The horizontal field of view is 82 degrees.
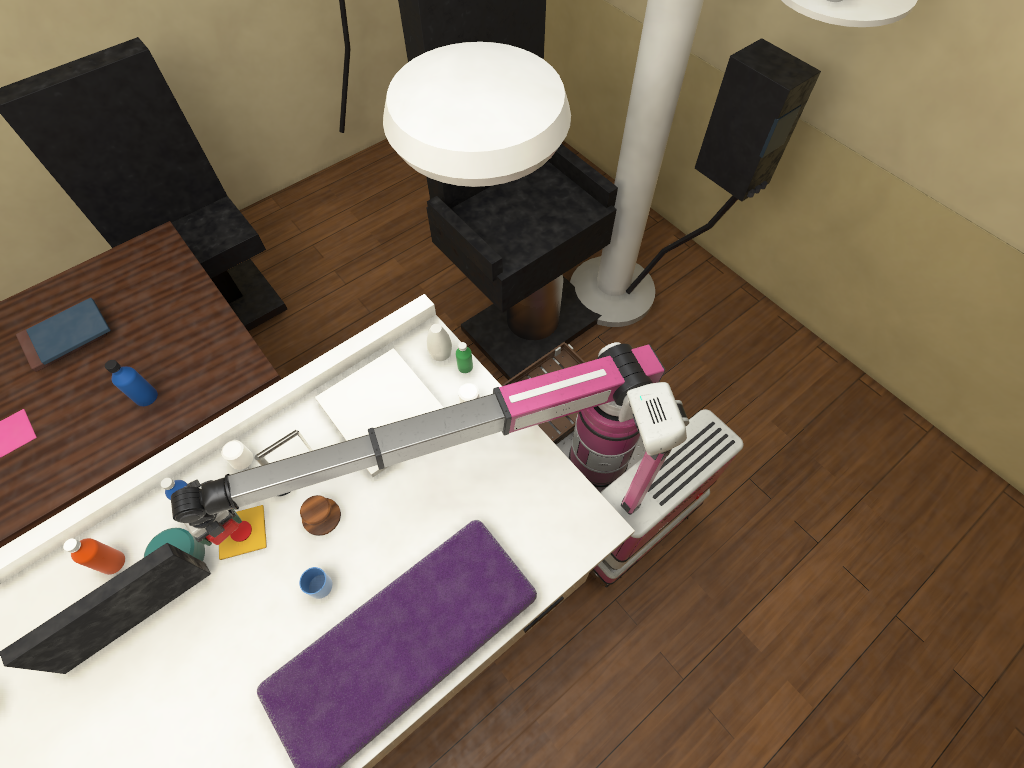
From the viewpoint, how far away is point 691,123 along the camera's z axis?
2.84m

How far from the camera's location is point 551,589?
161.9cm

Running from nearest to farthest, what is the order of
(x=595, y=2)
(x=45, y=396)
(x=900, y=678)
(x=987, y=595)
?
(x=45, y=396) < (x=900, y=678) < (x=987, y=595) < (x=595, y=2)

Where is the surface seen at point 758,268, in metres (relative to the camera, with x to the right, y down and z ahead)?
(1.250, -0.586, 3.009)

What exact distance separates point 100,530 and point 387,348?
0.98 meters

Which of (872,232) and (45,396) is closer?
(45,396)

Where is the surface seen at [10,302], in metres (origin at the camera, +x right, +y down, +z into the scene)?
(-1.778, -0.289, 2.103)

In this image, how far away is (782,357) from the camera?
2.88 metres

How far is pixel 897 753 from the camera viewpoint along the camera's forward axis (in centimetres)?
205.9

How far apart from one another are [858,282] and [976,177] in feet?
2.09

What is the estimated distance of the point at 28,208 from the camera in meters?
2.71

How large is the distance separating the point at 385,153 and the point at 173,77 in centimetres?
120.7

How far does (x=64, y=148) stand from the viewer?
2.15m

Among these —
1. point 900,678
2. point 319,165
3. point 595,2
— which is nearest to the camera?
point 900,678

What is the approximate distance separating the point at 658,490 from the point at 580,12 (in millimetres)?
2513

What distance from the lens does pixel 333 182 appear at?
3.52 m

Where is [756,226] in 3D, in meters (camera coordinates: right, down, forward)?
(1.183, -0.762, 2.870)

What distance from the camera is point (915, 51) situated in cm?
195.2

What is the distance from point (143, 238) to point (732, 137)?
7.252ft

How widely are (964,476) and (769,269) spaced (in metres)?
1.25

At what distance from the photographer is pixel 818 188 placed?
98.32 inches

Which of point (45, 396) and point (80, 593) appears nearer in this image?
point (80, 593)

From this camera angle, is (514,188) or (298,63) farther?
(298,63)
